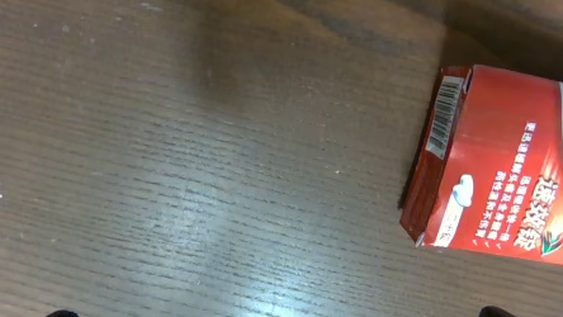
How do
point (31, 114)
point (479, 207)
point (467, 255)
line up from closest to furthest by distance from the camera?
1. point (479, 207)
2. point (31, 114)
3. point (467, 255)

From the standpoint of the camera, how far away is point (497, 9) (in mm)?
173

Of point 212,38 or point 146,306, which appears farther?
point 146,306

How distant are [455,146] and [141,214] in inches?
5.49

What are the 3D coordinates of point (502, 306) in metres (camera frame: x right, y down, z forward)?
(0.113, 0.075, 0.208)

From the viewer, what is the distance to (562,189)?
15.6 cm

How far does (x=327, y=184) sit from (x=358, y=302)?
0.065m

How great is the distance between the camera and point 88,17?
0.171 meters

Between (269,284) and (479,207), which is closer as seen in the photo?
(479,207)

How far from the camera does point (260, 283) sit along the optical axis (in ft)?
0.663

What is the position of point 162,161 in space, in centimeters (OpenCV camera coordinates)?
(-5.4, 0.2, 18.6)

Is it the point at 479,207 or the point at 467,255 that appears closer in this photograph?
the point at 479,207

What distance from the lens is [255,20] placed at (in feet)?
0.566

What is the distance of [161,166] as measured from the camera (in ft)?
0.613

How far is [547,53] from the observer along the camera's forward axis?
178 mm

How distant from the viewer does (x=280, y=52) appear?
0.576 feet

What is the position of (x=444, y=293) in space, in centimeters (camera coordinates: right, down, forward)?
(8.2, 6.8, 20.5)

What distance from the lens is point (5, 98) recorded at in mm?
178

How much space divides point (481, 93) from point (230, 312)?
0.498ft

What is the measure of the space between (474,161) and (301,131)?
0.232 ft

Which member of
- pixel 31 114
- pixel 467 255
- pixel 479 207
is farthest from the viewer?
pixel 467 255

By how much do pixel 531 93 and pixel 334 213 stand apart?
0.092 m
